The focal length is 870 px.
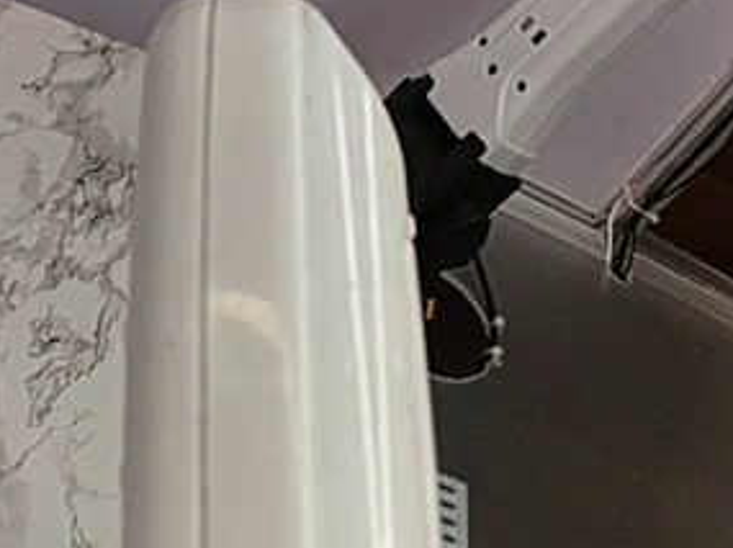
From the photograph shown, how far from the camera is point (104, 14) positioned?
66.7cm

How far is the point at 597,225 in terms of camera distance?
0.77m

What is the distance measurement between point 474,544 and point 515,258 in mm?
265

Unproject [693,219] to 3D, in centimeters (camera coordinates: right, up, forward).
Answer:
(87.9, 15.0, 223.3)

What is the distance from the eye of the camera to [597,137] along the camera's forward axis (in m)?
0.72

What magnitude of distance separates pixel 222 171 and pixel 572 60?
37.7 cm

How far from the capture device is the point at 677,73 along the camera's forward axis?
2.212 feet

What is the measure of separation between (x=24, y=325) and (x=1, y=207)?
84 mm

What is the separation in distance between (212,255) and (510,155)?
15.38 inches

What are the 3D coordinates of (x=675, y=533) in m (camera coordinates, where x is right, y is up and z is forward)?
(0.219, -0.180, 0.568)

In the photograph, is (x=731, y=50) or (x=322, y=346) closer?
(x=322, y=346)

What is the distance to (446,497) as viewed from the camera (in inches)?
19.31

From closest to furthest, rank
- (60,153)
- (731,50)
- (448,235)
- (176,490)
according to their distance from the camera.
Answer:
(176,490) < (448,235) < (60,153) < (731,50)

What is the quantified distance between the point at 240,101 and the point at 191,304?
17mm

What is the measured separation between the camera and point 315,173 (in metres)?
0.06

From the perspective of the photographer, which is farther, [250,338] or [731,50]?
[731,50]

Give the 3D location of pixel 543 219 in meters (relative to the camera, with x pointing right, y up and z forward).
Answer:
(0.152, 0.047, 0.737)

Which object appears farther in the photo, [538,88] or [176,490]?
[538,88]

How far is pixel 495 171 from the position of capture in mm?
442

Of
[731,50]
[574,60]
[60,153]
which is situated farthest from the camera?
[731,50]

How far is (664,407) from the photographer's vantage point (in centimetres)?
65.3

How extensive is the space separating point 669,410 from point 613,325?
8.4 centimetres

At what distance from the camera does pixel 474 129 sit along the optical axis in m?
0.43
